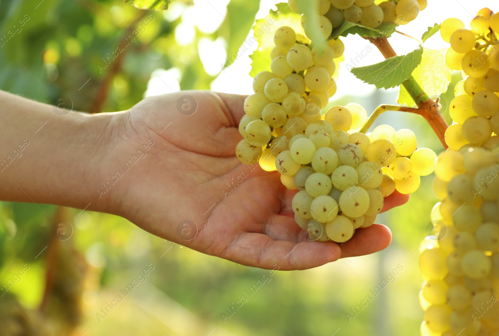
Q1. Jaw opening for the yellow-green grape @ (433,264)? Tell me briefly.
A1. The estimated width of the yellow-green grape @ (433,264) is 0.013 m.

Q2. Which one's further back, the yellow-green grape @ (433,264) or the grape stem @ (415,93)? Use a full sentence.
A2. Of the two, the yellow-green grape @ (433,264) and the grape stem @ (415,93), the farther is the grape stem.

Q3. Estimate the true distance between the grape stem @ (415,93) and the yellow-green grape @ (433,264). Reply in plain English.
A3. Straight-line distance, the grape stem @ (415,93) to the yellow-green grape @ (433,264): 0.095 m.

